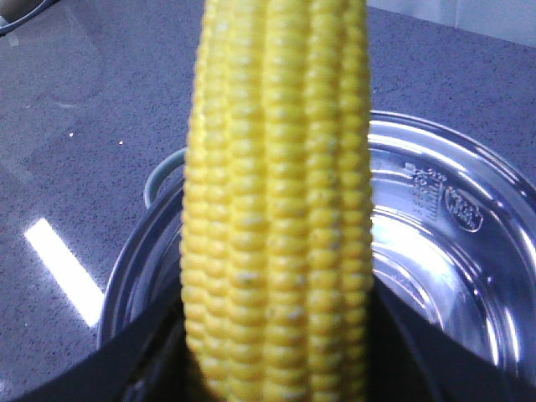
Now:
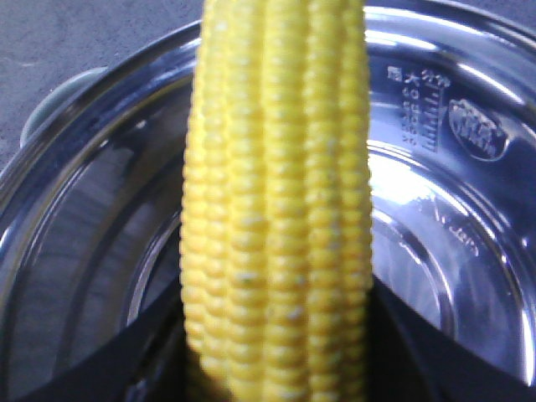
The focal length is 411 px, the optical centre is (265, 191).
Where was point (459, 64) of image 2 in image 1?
[453, 168]
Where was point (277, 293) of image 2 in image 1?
moved
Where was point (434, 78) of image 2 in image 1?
[436, 174]
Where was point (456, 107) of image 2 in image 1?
[449, 194]
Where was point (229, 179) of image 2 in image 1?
moved
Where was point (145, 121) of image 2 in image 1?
hidden
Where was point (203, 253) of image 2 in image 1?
moved
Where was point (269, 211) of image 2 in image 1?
moved
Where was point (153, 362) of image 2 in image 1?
on the gripper
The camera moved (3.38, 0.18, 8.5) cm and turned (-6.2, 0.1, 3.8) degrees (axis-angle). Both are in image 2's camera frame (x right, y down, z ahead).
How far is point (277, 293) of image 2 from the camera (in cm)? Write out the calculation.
Same point in image 1: it moved, so can't triangulate
Depth by eye: about 8.1 cm
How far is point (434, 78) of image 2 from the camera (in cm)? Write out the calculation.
Same point in image 1: (436, 174)
Lens distortion: small
Without the rotation = (436, 174) rotated by (6.2, -0.1, -3.8) degrees = (434, 118)
Parallax in y = 118 - 78 = 40 px
Pixels from centre = 118 - 191 = -73 px
Depth = (focal length * move down - pixels from centre * move ahead) / parallax = (411 * 0.18 - (-73) * 8.5) / 40 = (73.98 - (-620.5)) / 40 = 694.48 / 40 = 17.4 cm
